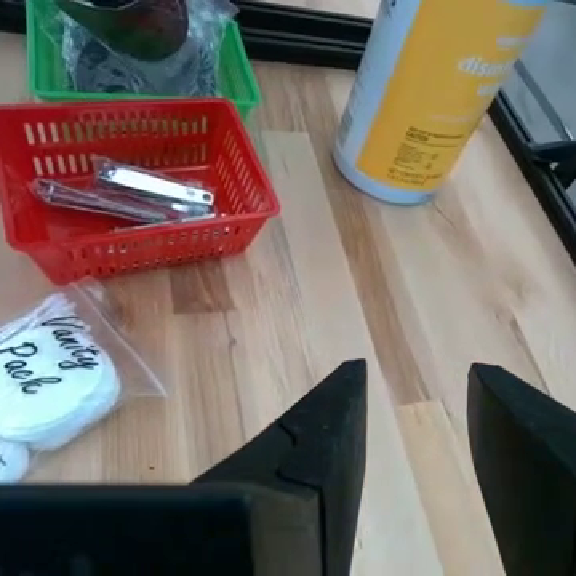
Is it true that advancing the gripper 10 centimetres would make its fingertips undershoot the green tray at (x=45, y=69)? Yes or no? yes
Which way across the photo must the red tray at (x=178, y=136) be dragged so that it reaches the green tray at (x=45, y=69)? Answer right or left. left
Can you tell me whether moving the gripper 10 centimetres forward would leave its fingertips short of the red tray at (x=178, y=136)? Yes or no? yes
